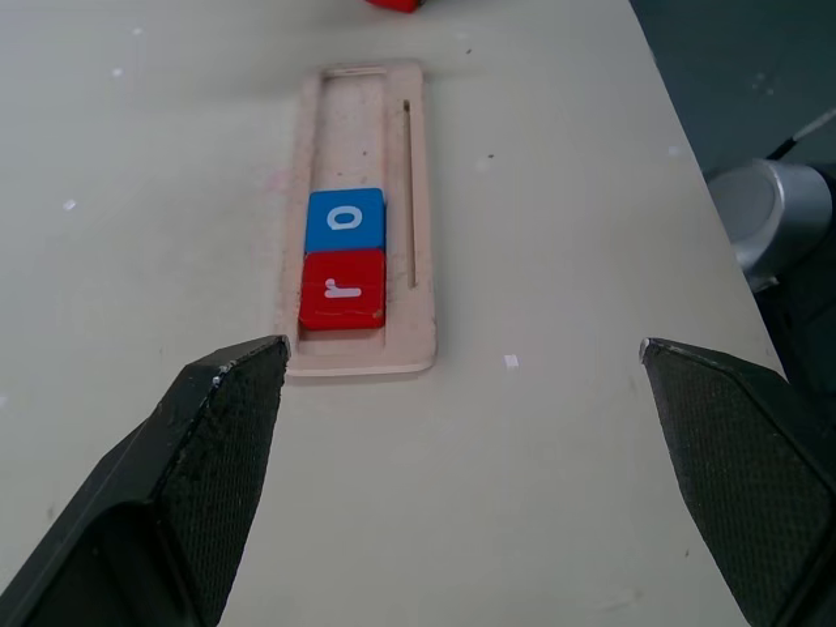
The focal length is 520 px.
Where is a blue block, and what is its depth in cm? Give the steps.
Pixel: (346, 218)
Edges: (307, 221), (384, 218)
Apparent span = √((384 − 307)² + (221 − 218)²) = 77 px
True span ≈ 3.0 cm
Depth = focal length × true span ÷ apparent span = 520 × 3.0 ÷ 77 = 20.3 cm
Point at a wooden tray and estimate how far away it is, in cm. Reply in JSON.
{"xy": [361, 111], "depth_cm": 23.7}
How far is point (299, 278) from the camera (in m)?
0.20
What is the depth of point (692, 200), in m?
0.21
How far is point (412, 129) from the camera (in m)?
0.23
